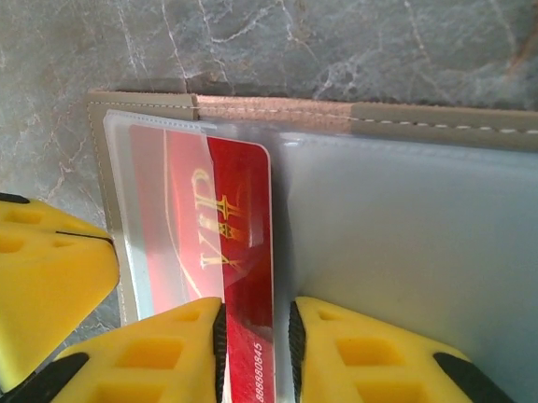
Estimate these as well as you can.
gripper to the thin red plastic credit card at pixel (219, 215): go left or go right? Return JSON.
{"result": "left"}
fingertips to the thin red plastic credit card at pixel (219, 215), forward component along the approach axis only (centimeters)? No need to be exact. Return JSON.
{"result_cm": 1}
